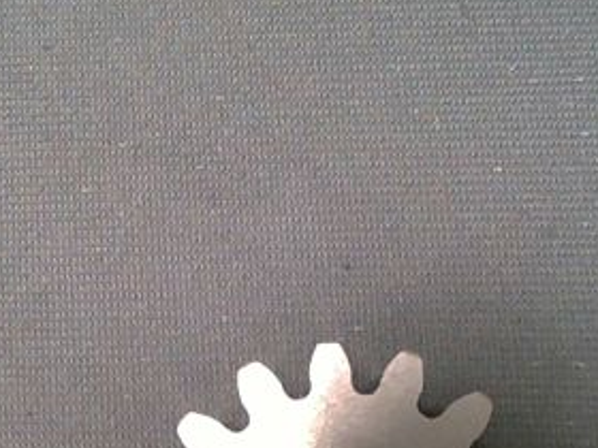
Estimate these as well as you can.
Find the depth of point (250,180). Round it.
roughly 11 cm
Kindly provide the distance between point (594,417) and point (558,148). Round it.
roughly 4 cm
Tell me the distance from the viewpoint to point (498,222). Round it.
roughly 11 cm
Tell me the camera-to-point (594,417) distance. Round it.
roughly 11 cm
